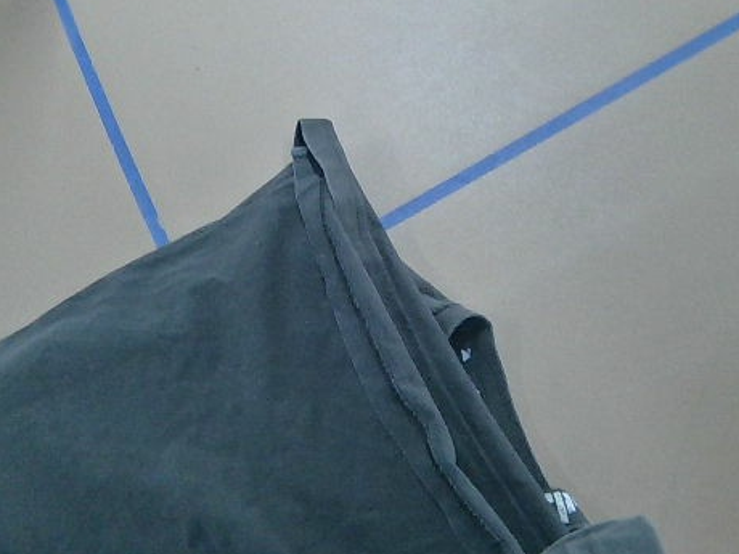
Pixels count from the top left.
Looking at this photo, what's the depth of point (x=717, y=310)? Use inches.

15.3 in.

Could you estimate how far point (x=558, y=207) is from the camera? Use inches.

17.0 in.

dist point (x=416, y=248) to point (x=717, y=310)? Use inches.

6.5 in.

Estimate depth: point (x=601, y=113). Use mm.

450 mm.

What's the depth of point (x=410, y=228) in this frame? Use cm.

44.8 cm.

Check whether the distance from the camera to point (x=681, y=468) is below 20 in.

Yes.

